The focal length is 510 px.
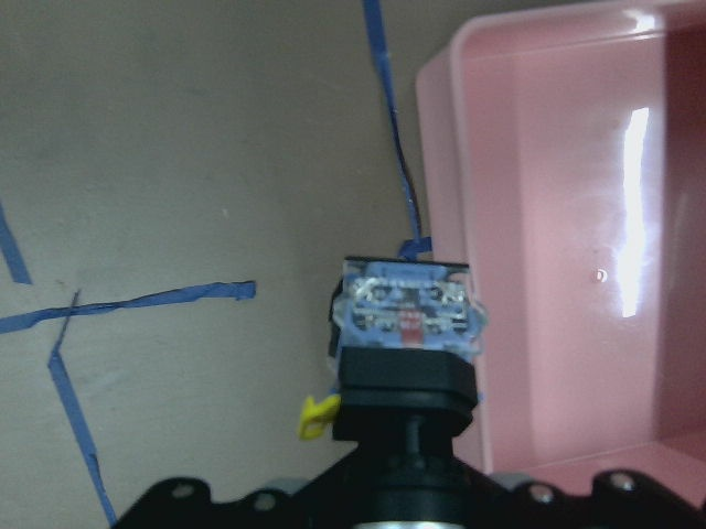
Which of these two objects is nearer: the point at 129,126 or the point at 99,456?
the point at 129,126

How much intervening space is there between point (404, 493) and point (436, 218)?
219 mm

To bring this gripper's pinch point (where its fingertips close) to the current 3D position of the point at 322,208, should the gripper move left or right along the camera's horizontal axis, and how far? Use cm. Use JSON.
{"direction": "left", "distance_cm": 3.4}

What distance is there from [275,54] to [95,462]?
0.298m

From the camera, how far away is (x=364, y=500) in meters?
0.104

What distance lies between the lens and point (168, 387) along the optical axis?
0.343m

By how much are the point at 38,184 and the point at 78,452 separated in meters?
0.185

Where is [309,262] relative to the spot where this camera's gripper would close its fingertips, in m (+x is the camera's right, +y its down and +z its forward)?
(-0.043, -0.059, 0.169)

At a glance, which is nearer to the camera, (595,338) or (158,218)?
(158,218)

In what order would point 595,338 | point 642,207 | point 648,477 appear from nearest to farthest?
point 648,477
point 642,207
point 595,338

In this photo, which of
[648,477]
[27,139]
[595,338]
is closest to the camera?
[648,477]

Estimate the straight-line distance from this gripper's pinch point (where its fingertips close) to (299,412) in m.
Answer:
0.214

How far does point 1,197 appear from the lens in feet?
0.969

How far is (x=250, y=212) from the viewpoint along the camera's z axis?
31.5 cm

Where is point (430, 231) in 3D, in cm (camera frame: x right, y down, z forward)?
(4.6, -1.9, 32.8)

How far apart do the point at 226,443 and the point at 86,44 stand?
0.878 ft

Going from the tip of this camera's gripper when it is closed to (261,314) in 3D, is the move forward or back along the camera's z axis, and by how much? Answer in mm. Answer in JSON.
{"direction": "forward", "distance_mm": 176}

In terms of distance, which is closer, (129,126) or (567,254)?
(129,126)

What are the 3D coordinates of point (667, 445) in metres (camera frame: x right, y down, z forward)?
(0.243, 0.146, 0.399)

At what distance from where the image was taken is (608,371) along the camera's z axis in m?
0.378

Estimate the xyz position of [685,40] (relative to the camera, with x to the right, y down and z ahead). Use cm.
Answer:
(20.2, -13.7, 31.3)

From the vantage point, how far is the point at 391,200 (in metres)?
0.323

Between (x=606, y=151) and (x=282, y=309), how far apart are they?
233 millimetres

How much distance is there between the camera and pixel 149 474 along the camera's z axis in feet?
1.185

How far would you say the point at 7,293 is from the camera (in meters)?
0.312

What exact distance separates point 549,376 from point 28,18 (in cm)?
39.6

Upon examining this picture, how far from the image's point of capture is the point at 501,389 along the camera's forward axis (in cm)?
37.1
